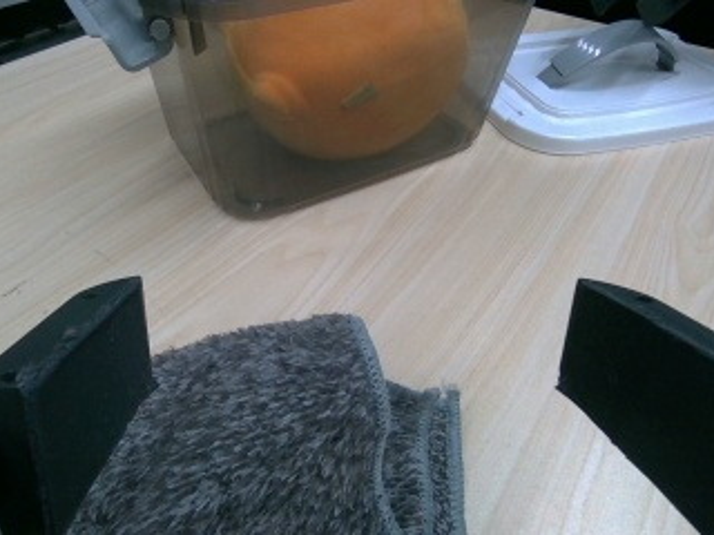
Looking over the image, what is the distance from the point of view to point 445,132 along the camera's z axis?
31.8cm

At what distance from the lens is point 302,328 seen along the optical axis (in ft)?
0.55

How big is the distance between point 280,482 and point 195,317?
117 mm

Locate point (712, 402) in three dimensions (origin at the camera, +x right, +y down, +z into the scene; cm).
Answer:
(4.9, 1.9, 7.1)

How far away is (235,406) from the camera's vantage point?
145 millimetres

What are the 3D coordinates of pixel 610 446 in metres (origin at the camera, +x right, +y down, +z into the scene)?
(0.102, 0.073, 0.205)

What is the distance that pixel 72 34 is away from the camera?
1.93 meters

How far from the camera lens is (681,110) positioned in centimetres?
37.6

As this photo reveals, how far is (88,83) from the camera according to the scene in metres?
0.38

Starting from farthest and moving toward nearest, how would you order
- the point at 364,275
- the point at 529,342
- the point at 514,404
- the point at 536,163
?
the point at 536,163 > the point at 364,275 > the point at 529,342 > the point at 514,404

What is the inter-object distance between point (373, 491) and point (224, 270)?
14.1cm

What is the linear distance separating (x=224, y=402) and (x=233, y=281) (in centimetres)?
11.0

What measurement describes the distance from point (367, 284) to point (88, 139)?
23.3cm

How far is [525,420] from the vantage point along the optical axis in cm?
21.0

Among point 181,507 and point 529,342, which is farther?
point 529,342

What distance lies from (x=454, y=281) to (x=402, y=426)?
0.10 m

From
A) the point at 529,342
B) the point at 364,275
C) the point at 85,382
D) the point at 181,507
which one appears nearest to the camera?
the point at 85,382

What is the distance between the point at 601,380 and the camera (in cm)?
9.1

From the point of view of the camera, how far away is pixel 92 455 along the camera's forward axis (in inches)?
2.67

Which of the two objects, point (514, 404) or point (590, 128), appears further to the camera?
point (590, 128)

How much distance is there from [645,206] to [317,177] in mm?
205

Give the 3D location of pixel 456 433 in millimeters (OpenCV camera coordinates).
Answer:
(39, 66, 196)

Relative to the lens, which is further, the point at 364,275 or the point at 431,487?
the point at 364,275
